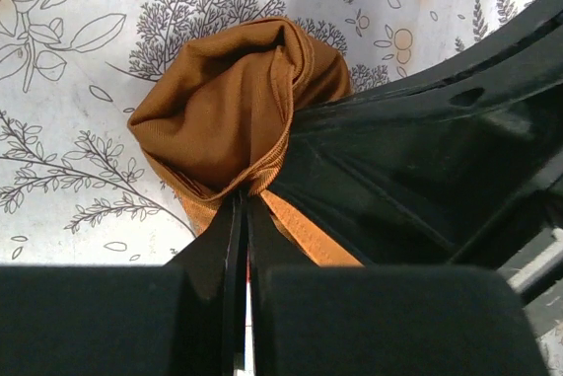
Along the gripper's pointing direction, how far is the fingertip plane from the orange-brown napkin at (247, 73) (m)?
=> 0.03
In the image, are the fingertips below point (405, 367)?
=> no
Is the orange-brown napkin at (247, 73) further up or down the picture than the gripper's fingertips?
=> up
